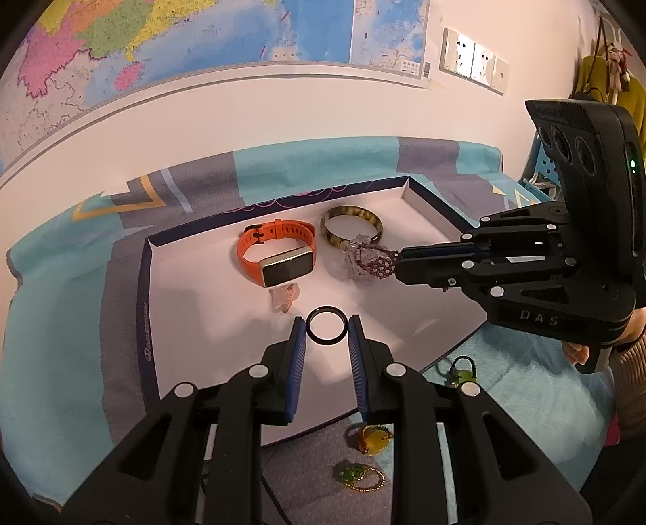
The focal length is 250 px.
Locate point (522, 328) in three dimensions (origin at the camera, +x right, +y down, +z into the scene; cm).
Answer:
(9.2, 3.1, 8.6)

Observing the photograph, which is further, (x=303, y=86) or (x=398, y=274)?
(x=303, y=86)

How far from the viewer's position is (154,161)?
23.5cm

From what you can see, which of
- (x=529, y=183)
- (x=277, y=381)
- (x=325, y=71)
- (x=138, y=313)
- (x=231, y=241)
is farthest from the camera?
(x=529, y=183)

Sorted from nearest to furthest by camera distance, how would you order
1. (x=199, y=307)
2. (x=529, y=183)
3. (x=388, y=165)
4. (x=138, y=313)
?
1. (x=138, y=313)
2. (x=199, y=307)
3. (x=388, y=165)
4. (x=529, y=183)

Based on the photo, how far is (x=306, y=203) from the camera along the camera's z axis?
0.240 meters

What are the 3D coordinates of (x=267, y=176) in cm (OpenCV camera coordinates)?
(-7.5, -10.8, 30.0)

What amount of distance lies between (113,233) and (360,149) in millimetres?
365

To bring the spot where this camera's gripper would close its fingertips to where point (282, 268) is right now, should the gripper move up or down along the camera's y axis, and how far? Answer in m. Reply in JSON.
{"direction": "up", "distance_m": 0.029}

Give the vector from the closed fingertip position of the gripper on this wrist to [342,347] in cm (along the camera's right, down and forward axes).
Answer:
(1.1, 2.3, 2.9)

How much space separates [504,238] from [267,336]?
0.558 ft

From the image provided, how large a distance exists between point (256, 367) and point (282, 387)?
0.013 m

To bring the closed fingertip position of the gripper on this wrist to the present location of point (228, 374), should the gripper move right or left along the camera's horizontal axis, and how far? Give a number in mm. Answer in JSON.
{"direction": "left", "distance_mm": 62}

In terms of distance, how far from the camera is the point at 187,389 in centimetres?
6.5

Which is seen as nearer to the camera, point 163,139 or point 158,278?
point 158,278

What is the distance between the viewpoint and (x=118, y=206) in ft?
0.738

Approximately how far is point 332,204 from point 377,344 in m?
0.184

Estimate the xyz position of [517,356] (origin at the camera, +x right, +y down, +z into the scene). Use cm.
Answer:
(16.3, 8.1, 15.3)

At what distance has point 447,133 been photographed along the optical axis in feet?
1.318

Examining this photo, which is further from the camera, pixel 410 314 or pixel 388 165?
pixel 388 165

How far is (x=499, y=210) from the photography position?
0.311 meters

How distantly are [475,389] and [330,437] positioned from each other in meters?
0.095

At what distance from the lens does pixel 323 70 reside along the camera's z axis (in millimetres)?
250

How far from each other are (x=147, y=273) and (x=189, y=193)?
0.141 meters

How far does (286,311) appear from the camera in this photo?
6.87 inches

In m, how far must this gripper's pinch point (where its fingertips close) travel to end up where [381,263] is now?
0.064

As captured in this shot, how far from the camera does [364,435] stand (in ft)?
0.372
